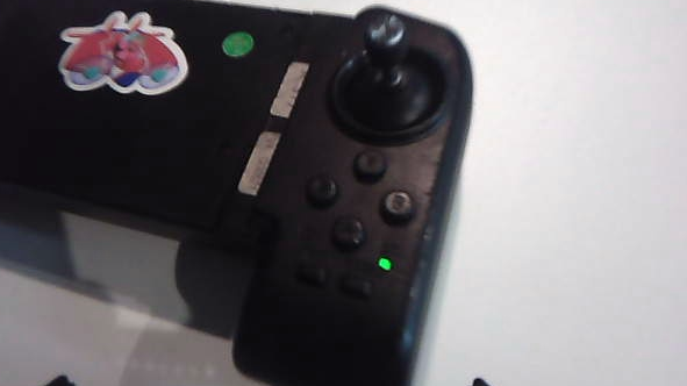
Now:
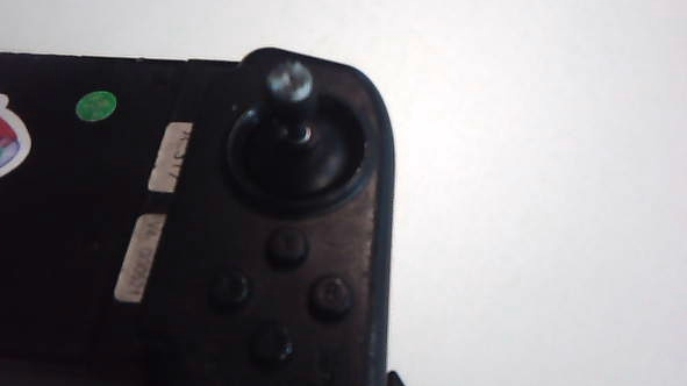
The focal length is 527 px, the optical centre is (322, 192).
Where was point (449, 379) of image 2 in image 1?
[474, 225]
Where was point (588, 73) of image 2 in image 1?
out of view
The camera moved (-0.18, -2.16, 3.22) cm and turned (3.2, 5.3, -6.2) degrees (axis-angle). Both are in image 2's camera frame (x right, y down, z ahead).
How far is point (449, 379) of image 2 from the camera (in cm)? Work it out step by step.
Match in image 1: (474, 225)
Lens distortion: small
Corrected for the turn = (474, 225) rotated by (-3.2, -5.3, 6.2) degrees = (417, 267)
Disparity in y = 267 - 379 = -112 px
Pixels from centre = 267 - 192 = 75 px
Depth = (focal length × move down - pixels from centre × move ahead) / disparity = (527 × (-2.16) - 75 × 3.22) / (-112) = (-1138.32 - 241.5) / (-112) = -1379.82 / (-112) = 12.3 cm
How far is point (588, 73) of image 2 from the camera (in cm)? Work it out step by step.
Match in image 1: out of view, so can't triangulate
Depth by eye ≈ 16.1 cm
